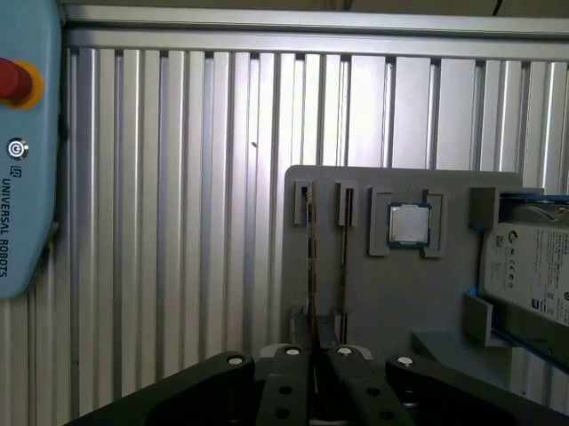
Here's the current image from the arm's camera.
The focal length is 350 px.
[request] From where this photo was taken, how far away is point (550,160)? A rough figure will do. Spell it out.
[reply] Thirty-one centimetres.
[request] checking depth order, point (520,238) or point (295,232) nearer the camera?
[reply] Point (520,238).
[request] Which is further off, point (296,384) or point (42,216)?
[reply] Point (42,216).
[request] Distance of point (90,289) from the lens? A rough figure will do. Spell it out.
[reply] Thirty-two centimetres.
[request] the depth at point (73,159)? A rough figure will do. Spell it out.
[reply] Thirty-one centimetres.
